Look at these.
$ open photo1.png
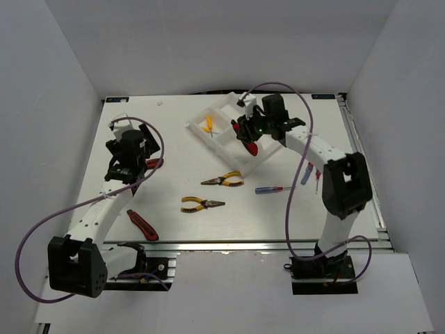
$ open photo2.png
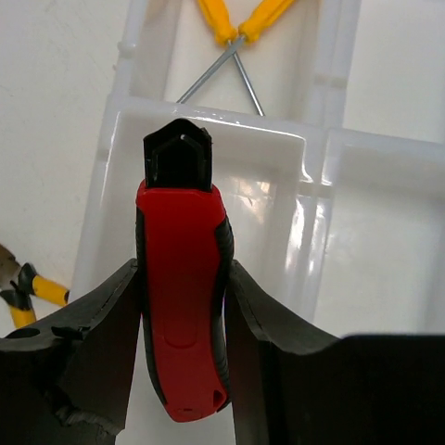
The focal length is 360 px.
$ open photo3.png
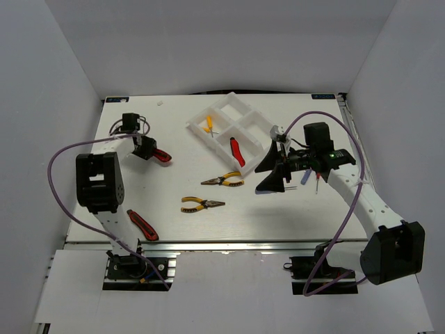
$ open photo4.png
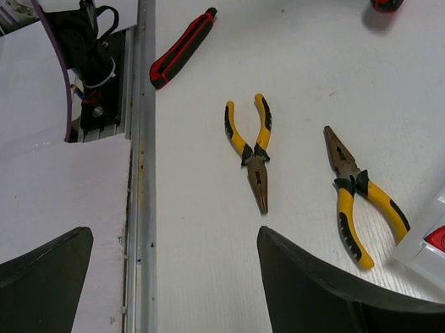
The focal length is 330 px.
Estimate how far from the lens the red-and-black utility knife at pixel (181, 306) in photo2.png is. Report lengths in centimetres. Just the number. 12.6
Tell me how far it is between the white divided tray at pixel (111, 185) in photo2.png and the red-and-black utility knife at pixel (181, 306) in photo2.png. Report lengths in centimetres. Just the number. 10.1
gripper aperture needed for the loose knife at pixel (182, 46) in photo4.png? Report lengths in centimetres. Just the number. 3.3
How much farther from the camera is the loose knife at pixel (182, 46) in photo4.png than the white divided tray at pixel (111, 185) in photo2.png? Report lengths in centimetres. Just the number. 30.3
